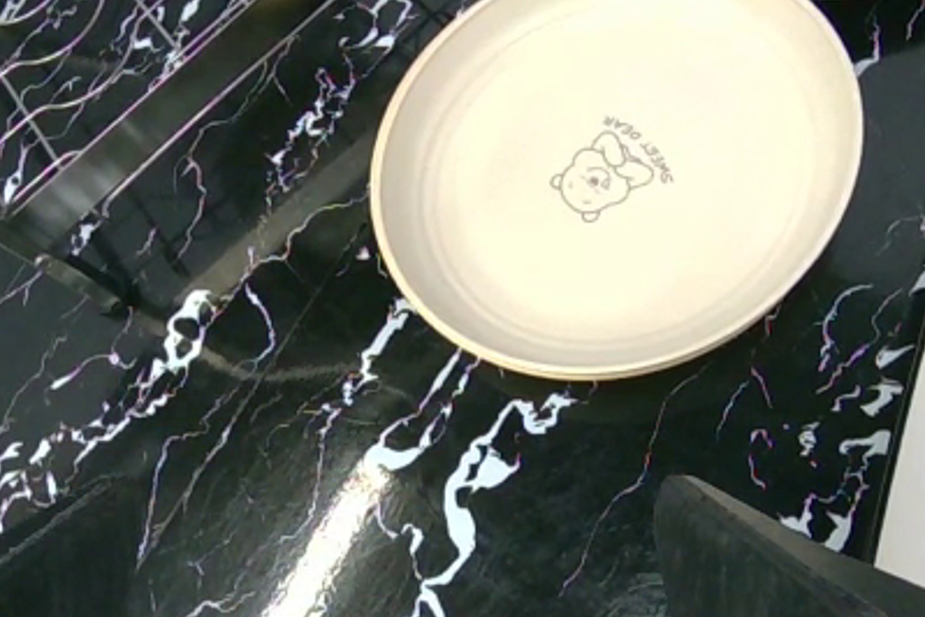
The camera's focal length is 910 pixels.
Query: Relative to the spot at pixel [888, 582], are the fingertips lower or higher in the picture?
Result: higher
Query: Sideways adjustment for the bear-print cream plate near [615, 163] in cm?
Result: right: 9.4 cm
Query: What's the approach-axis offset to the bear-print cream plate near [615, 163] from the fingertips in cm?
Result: ~24.4 cm
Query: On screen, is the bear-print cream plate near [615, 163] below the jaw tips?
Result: no
